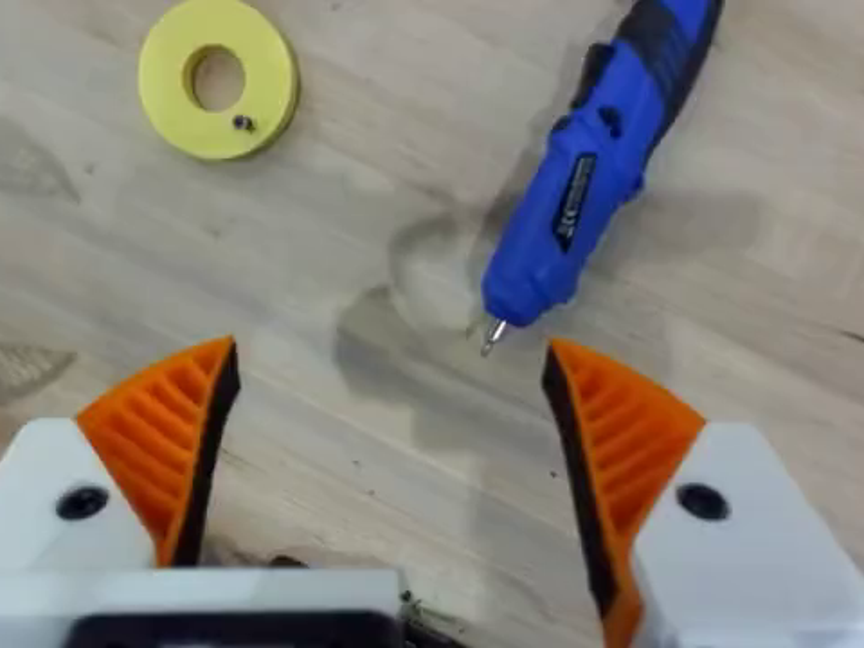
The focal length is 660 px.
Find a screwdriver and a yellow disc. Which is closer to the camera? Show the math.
Screwdriver: pixel (643, 69), depth ≈ 32.8 cm
Yellow disc: pixel (198, 26), depth ≈ 36.6 cm
Compare the depths: 32.8 < 36.6
Closer to the camera: screwdriver
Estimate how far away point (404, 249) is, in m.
0.39
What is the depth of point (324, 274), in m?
0.40
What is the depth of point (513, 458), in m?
0.41
